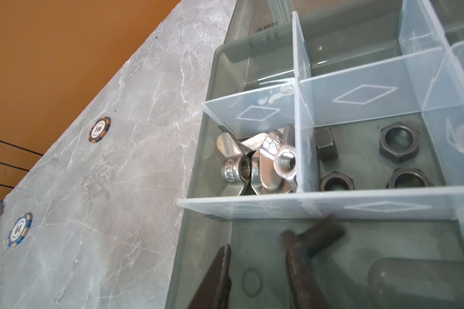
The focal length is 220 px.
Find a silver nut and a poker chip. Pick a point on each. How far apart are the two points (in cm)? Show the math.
Silver nut: pixel (398, 135), depth ≈ 14.4 cm
Poker chip: pixel (100, 129), depth ≈ 31.5 cm
Gap in the image plane ≈ 32.3 cm
Depth gap = 31.5 - 14.4 = 17.1 cm
Distance = sqrt(gap in the image plane^2 + depth gap^2) = sqrt(32.3^2 + 17.1^2) = 36.5 cm
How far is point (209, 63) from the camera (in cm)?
27.7
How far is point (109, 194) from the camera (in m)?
0.25
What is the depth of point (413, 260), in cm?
11.6
